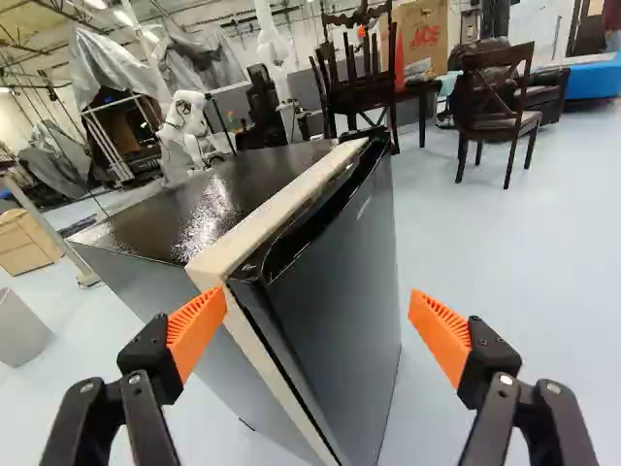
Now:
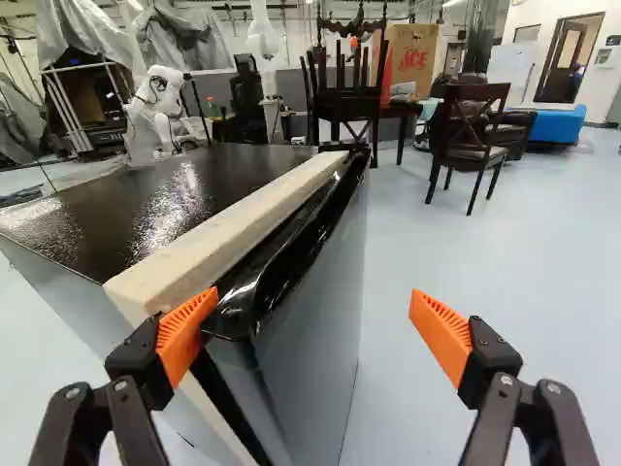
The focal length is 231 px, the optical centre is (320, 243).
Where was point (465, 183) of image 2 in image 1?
[498, 156]
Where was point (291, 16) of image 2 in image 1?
[295, 18]
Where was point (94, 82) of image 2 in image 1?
[126, 115]
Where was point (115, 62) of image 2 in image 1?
[142, 94]
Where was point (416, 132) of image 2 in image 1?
[438, 110]
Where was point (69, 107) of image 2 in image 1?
[108, 141]
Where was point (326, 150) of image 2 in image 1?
[345, 140]
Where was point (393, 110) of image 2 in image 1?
[410, 91]
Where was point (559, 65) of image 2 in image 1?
[589, 13]
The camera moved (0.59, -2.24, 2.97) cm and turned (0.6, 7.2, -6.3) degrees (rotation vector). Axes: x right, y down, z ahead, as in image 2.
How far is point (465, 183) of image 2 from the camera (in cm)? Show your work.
In image 1: (498, 156)
Lens distortion: small
With the camera's turn undone = (498, 156) rotated by (-0.6, -7.2, 6.3) degrees = (462, 183)
Parallax in x = 462 - 465 = -3 px, too small to triangulate
Depth by eye ≈ 238.8 cm
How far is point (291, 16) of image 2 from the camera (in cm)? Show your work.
In image 1: (295, 18)
Lens distortion: small
With the camera's turn undone = (295, 18) rotated by (-0.6, -7.2, 6.3) degrees = (291, 16)
Parallax in x = 291 - 291 = 0 px, too small to triangulate
Depth by eye ≈ 606.2 cm
